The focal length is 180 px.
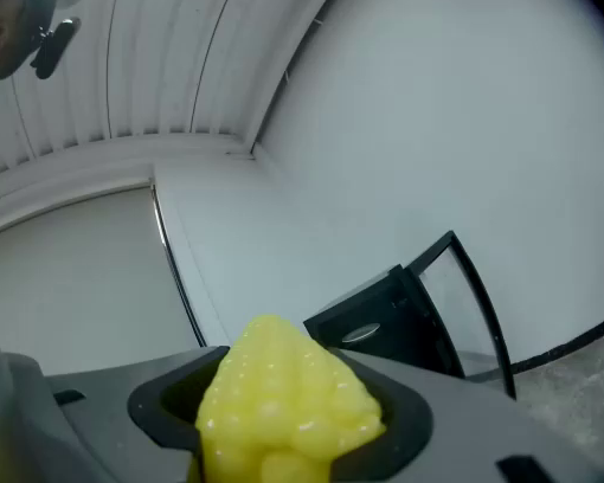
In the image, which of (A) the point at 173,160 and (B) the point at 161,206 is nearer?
(B) the point at 161,206

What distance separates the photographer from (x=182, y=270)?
0.82 meters

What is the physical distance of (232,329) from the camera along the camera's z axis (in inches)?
31.29

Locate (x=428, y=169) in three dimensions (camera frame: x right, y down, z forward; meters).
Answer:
(0.669, -0.388, 0.843)

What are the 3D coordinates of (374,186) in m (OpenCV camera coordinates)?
(0.449, -0.342, 1.073)

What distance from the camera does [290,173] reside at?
1522mm

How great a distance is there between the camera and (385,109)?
0.91 meters

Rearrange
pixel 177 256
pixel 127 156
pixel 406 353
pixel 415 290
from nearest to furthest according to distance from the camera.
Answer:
1. pixel 415 290
2. pixel 406 353
3. pixel 177 256
4. pixel 127 156

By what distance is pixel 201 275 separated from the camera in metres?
0.87

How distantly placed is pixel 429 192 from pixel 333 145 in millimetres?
690

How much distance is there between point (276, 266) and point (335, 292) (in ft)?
1.59

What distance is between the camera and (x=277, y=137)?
1534 mm

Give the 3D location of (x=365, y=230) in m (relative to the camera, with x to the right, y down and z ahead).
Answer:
(0.418, -0.078, 1.172)

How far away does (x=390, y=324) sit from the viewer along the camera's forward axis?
1.923 feet

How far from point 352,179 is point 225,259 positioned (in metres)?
0.96

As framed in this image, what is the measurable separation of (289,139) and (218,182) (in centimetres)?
70.1

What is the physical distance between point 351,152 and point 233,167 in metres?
1.03

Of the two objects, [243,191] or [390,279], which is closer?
[390,279]

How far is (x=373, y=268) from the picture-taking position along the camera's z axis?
3.852 feet

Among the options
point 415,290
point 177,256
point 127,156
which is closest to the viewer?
point 415,290

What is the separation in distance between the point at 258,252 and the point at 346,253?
0.63 m

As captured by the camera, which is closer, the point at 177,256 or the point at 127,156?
the point at 177,256

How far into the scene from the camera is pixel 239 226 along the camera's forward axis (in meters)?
1.19
